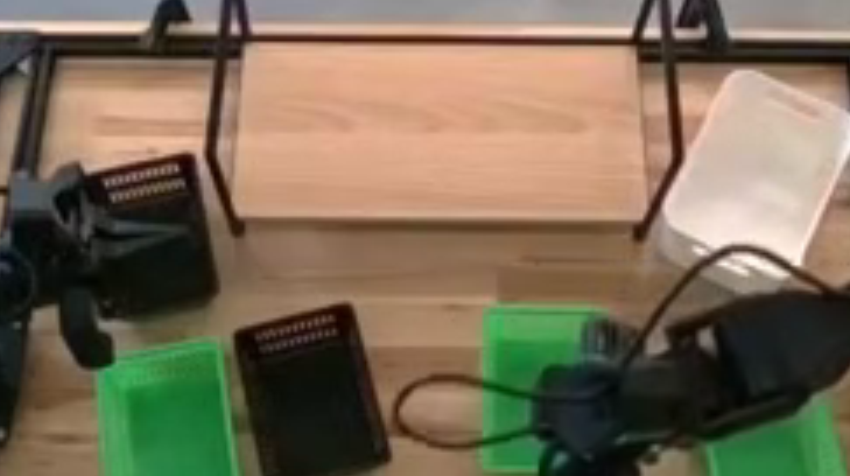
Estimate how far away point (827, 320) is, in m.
0.706
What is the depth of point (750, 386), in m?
0.714
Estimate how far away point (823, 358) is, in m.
0.700
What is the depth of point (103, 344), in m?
0.840
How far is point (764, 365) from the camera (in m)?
0.713
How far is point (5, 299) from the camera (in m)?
0.872
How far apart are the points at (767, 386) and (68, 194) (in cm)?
57.0
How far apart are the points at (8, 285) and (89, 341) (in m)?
0.090
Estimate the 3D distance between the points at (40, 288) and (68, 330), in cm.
6.9
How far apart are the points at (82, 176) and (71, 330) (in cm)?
16.5
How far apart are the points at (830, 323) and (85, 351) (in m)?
0.531
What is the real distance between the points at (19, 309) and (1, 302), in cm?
1.5
